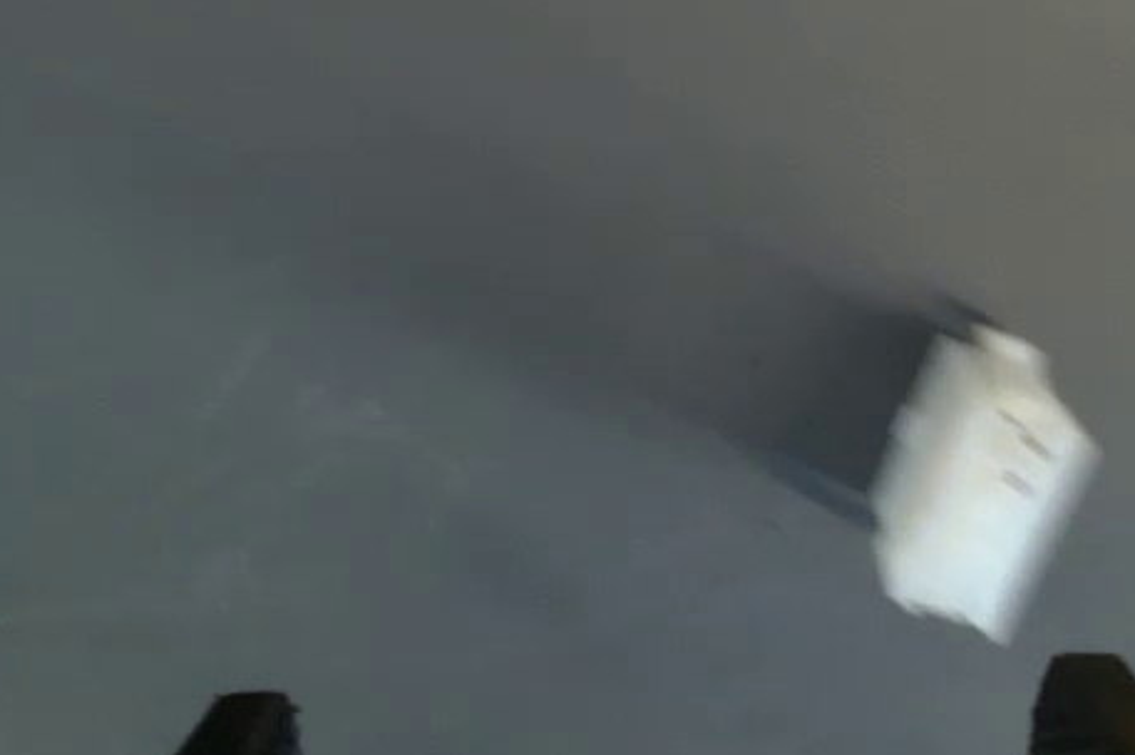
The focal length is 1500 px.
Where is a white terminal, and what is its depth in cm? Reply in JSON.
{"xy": [989, 463], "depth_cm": 16.0}
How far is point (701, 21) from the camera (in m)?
0.17
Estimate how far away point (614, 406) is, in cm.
18.4
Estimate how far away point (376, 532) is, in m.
0.19
